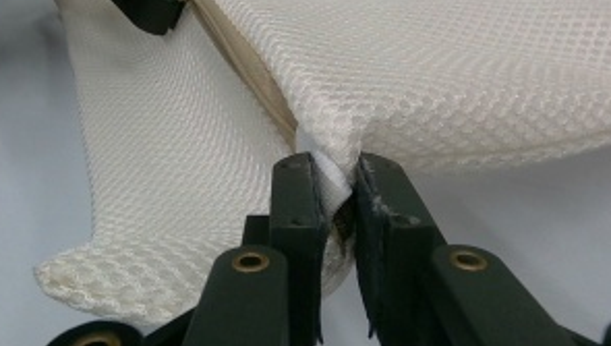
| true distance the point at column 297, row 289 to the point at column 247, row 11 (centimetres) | 12.6 |
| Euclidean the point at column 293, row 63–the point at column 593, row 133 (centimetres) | 8.7 |
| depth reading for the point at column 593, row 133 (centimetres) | 12.5 |
